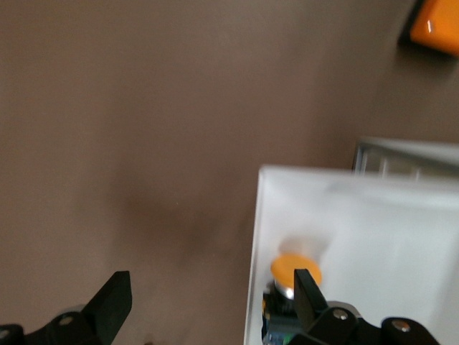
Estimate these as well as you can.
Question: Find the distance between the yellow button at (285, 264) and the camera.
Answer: roughly 23.3 cm

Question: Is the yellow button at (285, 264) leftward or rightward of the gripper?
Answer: right

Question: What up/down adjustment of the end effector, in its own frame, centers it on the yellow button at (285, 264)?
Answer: 2.4 cm down

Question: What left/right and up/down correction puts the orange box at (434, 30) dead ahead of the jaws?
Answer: 24.7 cm right; 20.5 cm up

